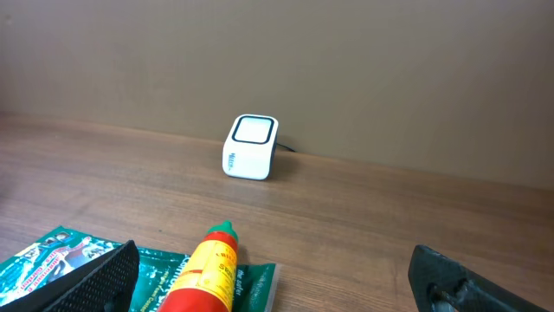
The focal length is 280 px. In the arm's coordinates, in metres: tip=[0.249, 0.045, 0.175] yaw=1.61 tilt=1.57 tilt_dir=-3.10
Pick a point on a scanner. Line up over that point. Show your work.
Scanner: at (251, 148)
Spot straight below the gripper: below the image
Error right in the image ≈ -0.037 m
Error up in the image ≈ 0.394 m
Image right, in the arm's axes = (cos(yaw), sin(yaw)) = (cos(1.61), sin(1.61)) = (-0.039, 0.999)
Image up, in the arm's axes = (-sin(yaw), cos(yaw)) = (-0.999, -0.039)
Move = error right × image right + error up × image up = -0.037 × (-0.039, 0.999) + 0.394 × (-0.999, -0.039) = (-0.392, -0.052) m
Goal = tip + move = (0.249, 0.045) + (-0.392, -0.052) = (-0.143, -0.007) m
Distance to move = √((-0.392)² + (-0.052)²) = 0.395 m
Lined up to begin with (within 0.02 m)? 0.395 ≥ 0.02, so no
